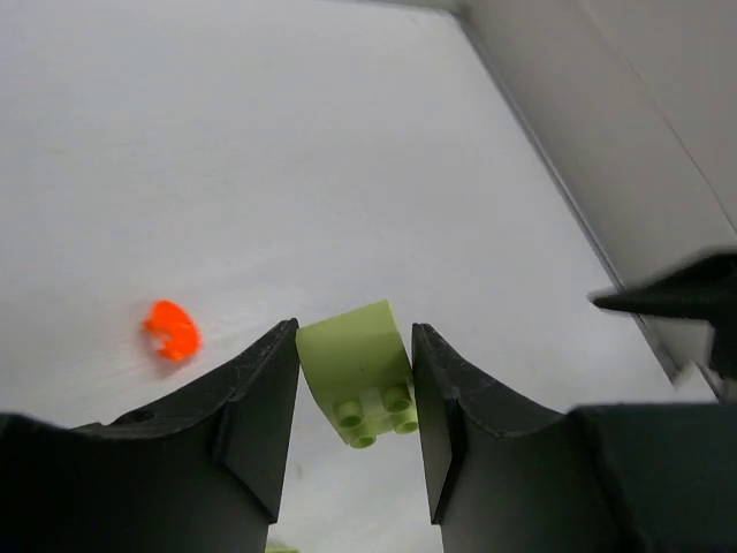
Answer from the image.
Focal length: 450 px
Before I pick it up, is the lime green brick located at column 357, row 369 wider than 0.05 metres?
No.
